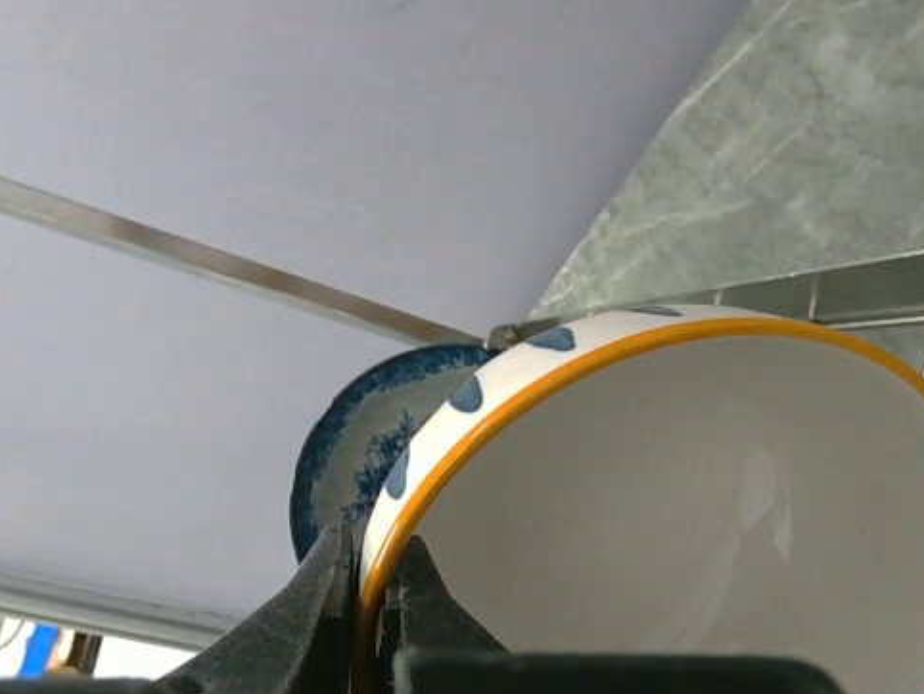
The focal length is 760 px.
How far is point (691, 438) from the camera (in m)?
0.155
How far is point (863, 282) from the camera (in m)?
0.235
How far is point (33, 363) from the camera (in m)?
0.558
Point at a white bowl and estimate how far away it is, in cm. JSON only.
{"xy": [691, 478], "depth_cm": 16.0}
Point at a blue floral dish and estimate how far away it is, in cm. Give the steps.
Position in the image: (353, 443)
Opposite edges: (293, 541), (436, 346)
Apparent span = sqrt((436 - 293)^2 + (541 - 346)^2) = 242 px
Real span ≈ 8.7 cm
Depth = focal length * real span / apparent span = 760 * 8.7 / 242 = 27.3 cm
